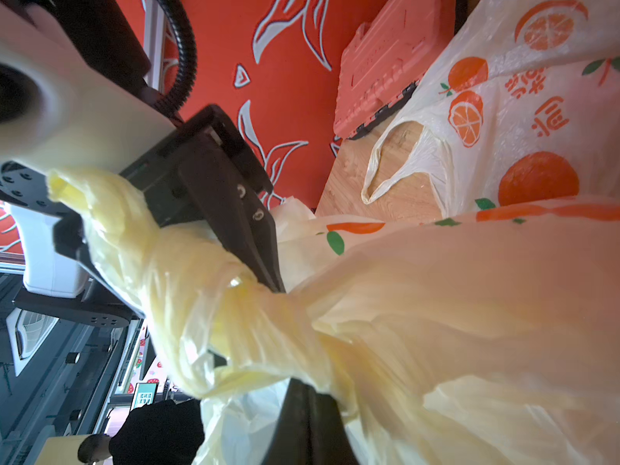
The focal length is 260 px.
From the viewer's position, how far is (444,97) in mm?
313

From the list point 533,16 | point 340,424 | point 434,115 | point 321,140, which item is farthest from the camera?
point 321,140

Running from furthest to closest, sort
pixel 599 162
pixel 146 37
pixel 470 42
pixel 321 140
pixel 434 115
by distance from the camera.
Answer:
1. pixel 321 140
2. pixel 146 37
3. pixel 434 115
4. pixel 470 42
5. pixel 599 162

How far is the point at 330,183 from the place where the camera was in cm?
65.0

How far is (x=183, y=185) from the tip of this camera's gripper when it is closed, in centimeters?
9.0

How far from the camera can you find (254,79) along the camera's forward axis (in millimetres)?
573

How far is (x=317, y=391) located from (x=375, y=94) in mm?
429

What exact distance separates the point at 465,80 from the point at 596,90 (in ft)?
0.440

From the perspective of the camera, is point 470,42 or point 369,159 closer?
point 470,42

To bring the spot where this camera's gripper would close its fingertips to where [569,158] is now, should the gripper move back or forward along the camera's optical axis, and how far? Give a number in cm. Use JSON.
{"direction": "forward", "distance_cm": 10.2}

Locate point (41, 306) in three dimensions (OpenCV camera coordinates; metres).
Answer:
(-0.332, 0.085, 0.323)

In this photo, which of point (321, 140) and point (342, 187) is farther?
point (321, 140)

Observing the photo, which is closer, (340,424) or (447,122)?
(340,424)

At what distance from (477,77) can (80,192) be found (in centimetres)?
34.9

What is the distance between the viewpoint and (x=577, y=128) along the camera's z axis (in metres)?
0.189

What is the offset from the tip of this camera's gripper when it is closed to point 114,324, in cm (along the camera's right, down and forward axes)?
(-28.1, 7.4, 28.0)

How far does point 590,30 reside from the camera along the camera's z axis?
0.675ft

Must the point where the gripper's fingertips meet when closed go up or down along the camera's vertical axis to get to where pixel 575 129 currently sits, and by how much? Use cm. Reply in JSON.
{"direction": "up", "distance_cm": 12.0}

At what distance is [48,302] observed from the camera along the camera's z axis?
0.324 metres

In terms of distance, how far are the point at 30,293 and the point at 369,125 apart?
0.545m

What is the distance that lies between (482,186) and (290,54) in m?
0.491

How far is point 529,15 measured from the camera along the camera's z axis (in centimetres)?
22.6

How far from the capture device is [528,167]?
22.8 centimetres

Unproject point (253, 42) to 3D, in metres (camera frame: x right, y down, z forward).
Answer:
(-0.119, -0.373, 0.539)

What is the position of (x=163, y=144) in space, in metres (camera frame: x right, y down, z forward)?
(-0.066, -0.037, 0.117)

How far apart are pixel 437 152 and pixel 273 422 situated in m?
0.330

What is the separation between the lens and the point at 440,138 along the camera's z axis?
12.80 inches
